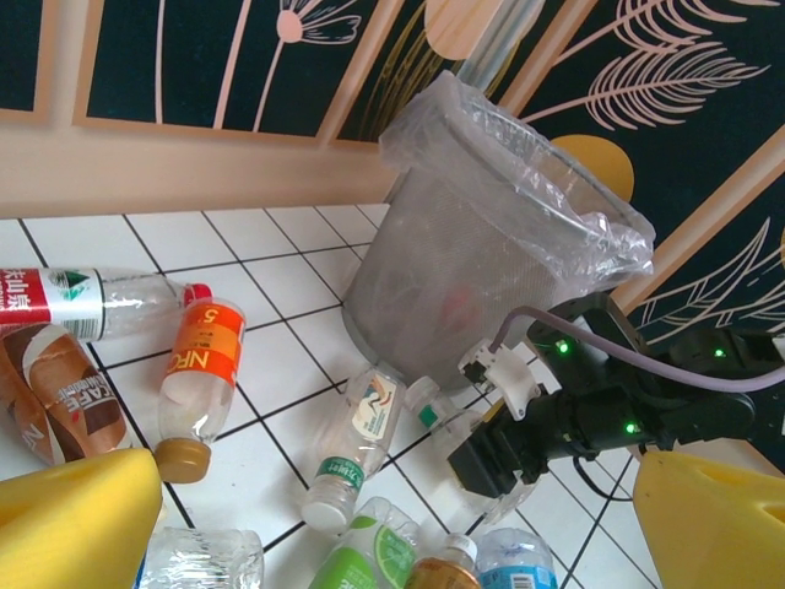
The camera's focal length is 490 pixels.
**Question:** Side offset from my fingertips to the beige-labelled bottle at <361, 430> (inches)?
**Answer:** Estimate: 1.1 inches left.

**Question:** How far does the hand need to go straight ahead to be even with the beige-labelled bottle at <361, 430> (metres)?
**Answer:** Roughly 0.263 metres.

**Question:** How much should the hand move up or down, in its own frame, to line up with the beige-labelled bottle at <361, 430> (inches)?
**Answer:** Move 8.8 inches down.

